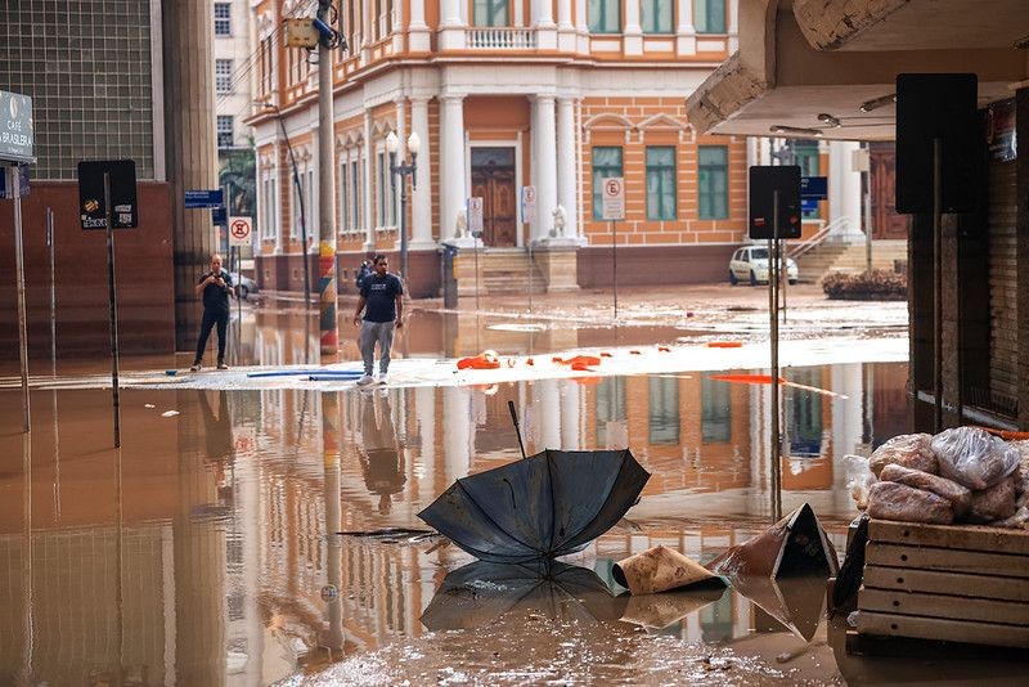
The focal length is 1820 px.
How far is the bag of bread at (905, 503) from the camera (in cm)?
818.8
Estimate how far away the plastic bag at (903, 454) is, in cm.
857.8
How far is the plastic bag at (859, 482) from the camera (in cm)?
979.7
